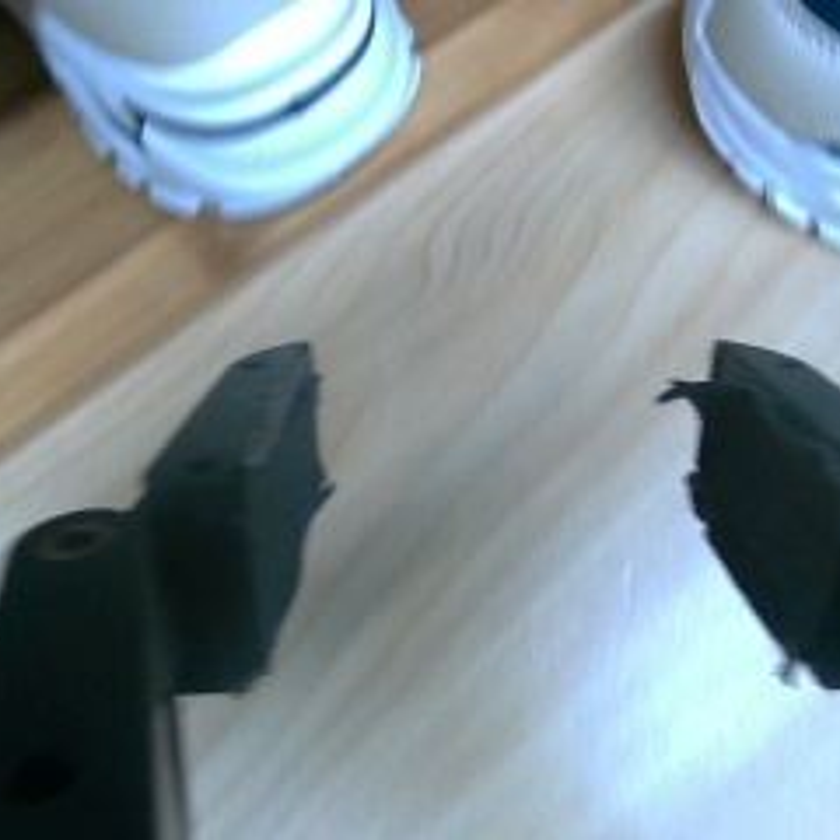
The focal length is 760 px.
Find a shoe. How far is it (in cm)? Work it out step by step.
Position in the image: (236, 96)
Endpoints: (75, 110), (407, 110)
Size in pixels = 407 - 75 = 332 px
Physical size ≈ 7.7 cm
Distance from the camera = focal length · physical size / size in pixels = 760 · 7.7 / 332 = 17.6 cm
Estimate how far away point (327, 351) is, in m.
0.195
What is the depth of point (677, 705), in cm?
17.6
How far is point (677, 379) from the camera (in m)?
0.195
